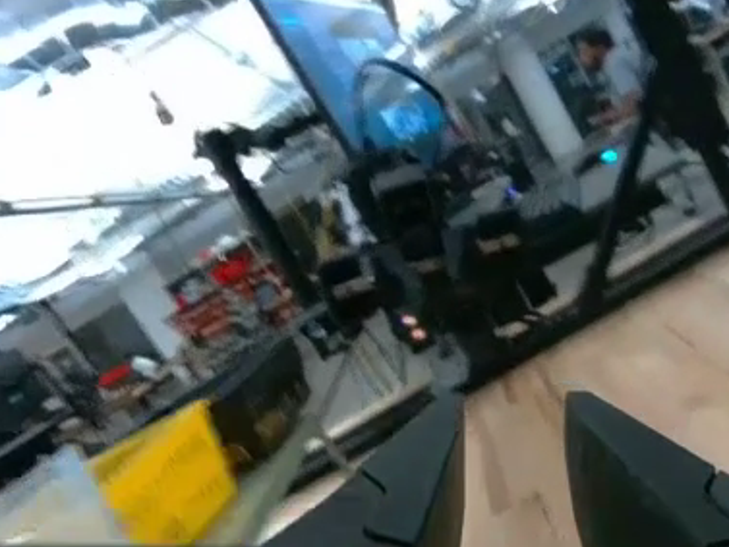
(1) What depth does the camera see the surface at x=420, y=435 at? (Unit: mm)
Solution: Approx. 83 millimetres
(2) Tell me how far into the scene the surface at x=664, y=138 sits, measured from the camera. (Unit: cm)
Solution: Approx. 83.3 centimetres
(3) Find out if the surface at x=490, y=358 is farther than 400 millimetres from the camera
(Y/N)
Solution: Y
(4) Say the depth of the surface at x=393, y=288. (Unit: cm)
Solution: Approx. 54.5 centimetres
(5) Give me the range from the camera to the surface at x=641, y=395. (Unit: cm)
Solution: Approx. 51.7 centimetres
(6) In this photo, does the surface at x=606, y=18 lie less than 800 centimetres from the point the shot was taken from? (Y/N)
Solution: Y
